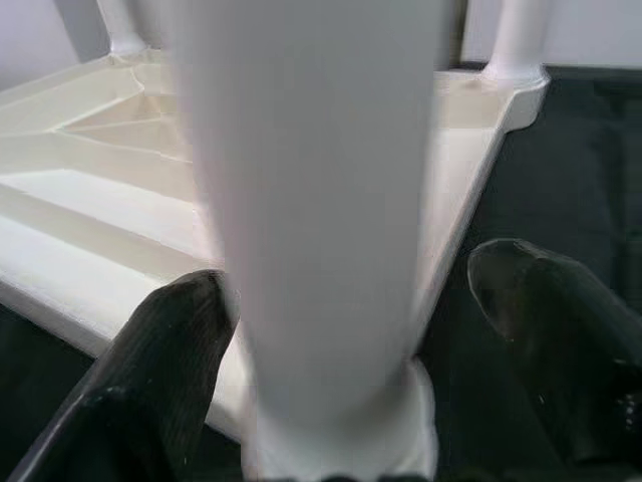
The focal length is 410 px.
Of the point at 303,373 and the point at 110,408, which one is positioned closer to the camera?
the point at 110,408

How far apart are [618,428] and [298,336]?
0.051 m

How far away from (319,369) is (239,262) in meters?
0.025

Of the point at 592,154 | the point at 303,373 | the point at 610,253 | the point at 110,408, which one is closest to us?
the point at 110,408

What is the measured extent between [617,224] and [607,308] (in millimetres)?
213

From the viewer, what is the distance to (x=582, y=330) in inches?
2.51

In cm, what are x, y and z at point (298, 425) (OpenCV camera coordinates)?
(-0.5, 4.0, 8.6)

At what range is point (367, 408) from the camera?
3.30 inches

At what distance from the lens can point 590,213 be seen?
0.801ft

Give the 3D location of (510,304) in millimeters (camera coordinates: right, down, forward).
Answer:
(38, 14, 82)

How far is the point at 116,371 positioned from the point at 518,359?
7.2 centimetres

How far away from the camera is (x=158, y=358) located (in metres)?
0.064

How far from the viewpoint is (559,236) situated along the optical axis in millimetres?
223

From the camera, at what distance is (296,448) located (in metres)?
0.087

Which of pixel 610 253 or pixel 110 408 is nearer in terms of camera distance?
pixel 110 408

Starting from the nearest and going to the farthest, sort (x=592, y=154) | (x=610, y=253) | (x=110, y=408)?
(x=110, y=408)
(x=610, y=253)
(x=592, y=154)

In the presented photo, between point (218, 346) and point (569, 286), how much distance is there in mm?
66

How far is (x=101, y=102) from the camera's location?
0.414m

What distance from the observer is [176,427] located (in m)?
0.067

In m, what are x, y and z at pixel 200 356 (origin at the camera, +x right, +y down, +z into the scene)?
(-0.023, 0.023, 0.076)

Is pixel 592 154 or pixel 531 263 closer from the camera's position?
pixel 531 263

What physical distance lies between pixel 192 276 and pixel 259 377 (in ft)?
0.083

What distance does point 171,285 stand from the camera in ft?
0.262
